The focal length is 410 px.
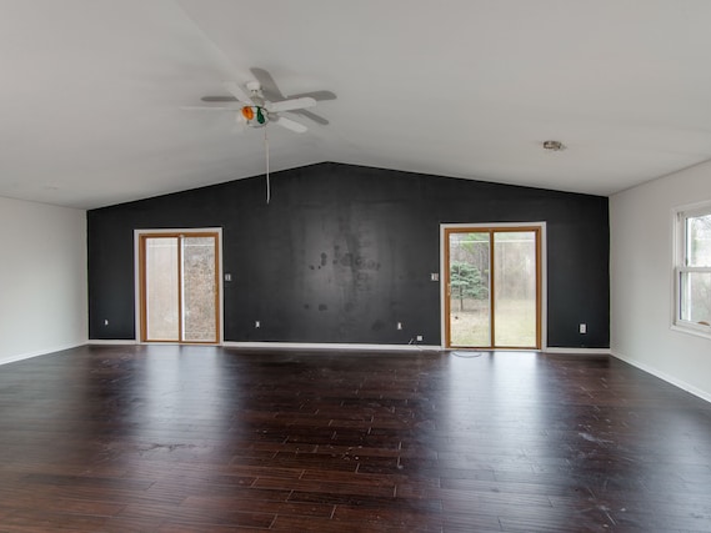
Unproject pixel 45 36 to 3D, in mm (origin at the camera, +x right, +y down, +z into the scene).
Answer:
(-1898, -1408, 2502)

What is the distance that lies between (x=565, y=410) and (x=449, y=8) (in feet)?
11.2

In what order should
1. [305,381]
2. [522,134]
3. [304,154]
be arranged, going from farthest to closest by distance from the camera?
1. [304,154]
2. [305,381]
3. [522,134]

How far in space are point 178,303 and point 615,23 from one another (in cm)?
690

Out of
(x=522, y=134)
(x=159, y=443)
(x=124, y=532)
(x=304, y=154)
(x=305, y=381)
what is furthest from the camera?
(x=304, y=154)

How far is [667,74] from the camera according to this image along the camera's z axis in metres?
2.42

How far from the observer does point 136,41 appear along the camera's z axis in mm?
2698

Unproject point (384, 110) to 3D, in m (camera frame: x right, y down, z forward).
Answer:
(0.27, -1.48, 3.84)

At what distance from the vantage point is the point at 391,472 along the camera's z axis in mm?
2621

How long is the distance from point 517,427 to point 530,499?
3.47 ft

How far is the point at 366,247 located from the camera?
660 cm

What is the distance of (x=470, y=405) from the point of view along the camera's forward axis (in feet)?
12.7

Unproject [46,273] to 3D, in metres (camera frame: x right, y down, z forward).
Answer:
(-4.84, 0.12, 6.40)

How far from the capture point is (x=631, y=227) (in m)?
5.31

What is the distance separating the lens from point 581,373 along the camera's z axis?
16.0ft

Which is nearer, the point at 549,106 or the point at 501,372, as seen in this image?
the point at 549,106

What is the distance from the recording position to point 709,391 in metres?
3.86

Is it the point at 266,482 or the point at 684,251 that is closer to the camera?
the point at 266,482

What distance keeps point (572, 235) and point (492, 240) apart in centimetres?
114

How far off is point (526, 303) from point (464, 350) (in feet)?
3.91

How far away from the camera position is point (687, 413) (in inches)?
139

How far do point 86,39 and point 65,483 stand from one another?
281cm
